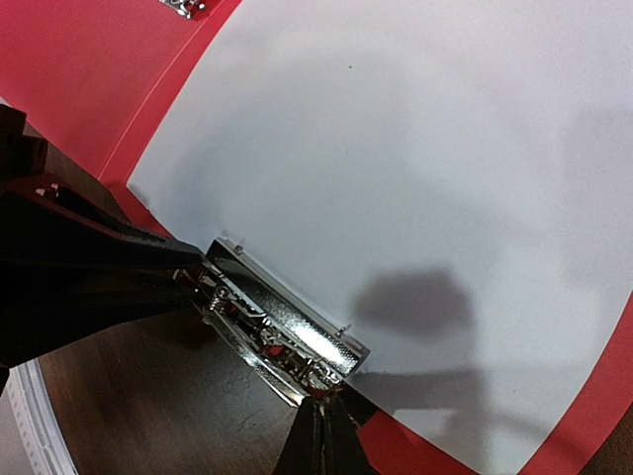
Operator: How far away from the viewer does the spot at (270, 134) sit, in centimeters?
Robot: Close to 12.9cm.
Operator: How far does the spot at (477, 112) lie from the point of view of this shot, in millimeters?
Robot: I'd estimate 101mm.
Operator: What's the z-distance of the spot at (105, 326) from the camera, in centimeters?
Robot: 9.7cm.
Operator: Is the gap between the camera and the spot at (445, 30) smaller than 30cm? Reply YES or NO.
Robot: YES
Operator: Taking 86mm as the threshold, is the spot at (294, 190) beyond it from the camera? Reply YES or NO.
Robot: YES
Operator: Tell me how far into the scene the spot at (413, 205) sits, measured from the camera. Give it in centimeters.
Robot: I'd say 10.5cm.
